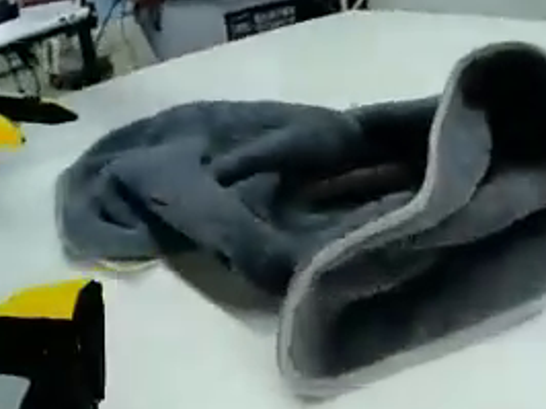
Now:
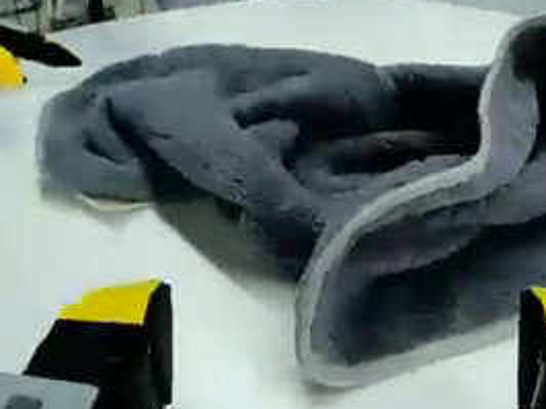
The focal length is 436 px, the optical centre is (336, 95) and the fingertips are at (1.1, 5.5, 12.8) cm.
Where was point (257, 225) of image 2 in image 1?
[245, 271]
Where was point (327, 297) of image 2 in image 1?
[303, 325]
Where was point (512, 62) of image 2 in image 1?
[460, 96]
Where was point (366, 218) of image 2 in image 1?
[322, 260]
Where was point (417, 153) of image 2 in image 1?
[380, 189]
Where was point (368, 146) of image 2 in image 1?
[342, 185]
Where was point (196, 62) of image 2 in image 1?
[186, 122]
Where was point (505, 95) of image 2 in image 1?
[454, 128]
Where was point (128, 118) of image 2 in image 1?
[131, 188]
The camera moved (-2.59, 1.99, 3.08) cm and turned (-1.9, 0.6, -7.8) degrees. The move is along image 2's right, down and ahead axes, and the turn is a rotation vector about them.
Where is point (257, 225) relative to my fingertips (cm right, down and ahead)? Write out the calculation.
In image 1: (245, 271)
Lens distortion: too large to triangulate
Depth by eye ≈ 17.8 cm
Right of the camera ≈ -3.4 cm
Down from the camera ≈ 5.5 cm
Offset = (right, down, depth) − fingertips = (-3.4, 5.5, 17.8) − (1.1, 5.5, 12.8) = (-4.5, 0.0, 5.0) cm
If I closed now, would that point be between the fingertips? no
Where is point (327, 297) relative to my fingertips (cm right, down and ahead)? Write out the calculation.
In image 1: (303, 325)
Lens distortion: too large to triangulate
Depth by eye ≈ 15.4 cm
Right of the camera ≈ -0.4 cm
Down from the camera ≈ 7.7 cm
Offset = (right, down, depth) − fingertips = (-0.4, 7.7, 15.4) − (1.1, 5.5, 12.8) = (-1.5, 2.2, 2.6) cm
If I closed now, would that point be between the fingertips? no
